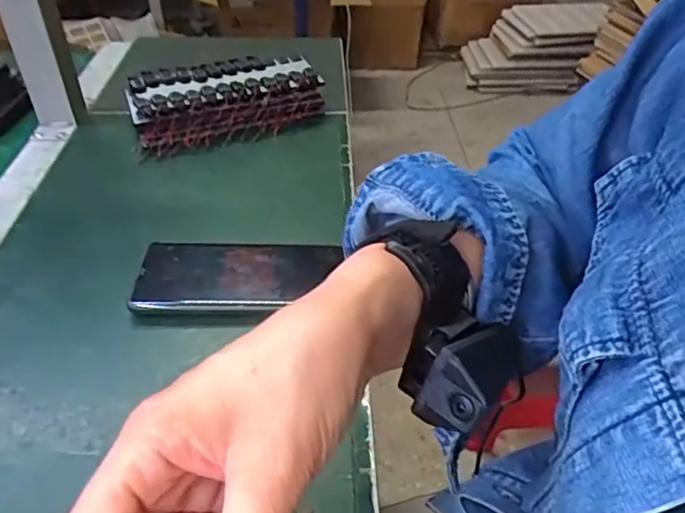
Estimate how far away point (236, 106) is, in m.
0.63
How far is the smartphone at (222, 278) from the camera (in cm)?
45.0
